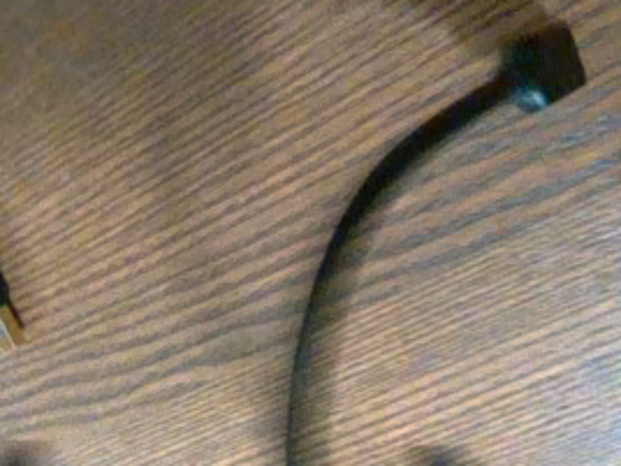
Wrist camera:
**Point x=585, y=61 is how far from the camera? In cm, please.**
17.0 cm

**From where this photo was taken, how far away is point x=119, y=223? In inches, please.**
7.9 in

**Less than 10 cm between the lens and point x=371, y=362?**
No

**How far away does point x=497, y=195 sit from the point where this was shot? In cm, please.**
17.9 cm

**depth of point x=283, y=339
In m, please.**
0.197 m

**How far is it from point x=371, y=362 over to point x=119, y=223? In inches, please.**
3.0 in

